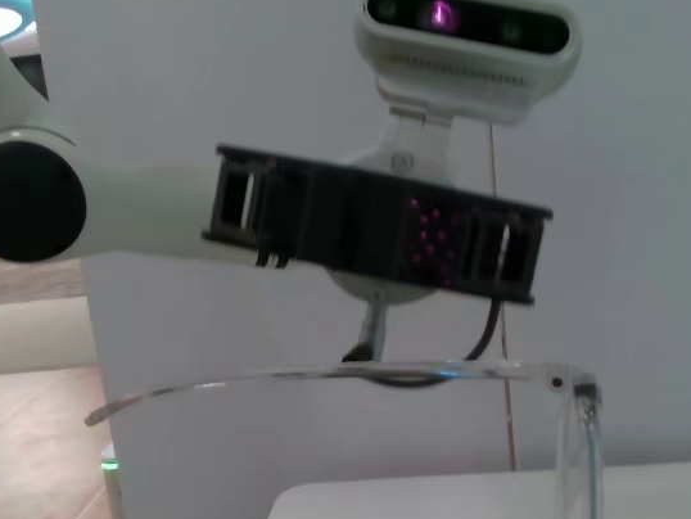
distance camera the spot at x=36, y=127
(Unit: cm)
Somewhere near 38.6 cm.

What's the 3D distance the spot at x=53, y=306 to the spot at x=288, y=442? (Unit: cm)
Roughly 461.5 cm in a straight line.

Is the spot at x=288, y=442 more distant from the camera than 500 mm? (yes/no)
Yes

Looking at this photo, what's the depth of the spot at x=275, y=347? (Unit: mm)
Somewhere near 753 mm.

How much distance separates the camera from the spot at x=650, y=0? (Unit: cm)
66.1 cm or so.

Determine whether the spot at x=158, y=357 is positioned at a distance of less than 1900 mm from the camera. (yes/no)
Yes

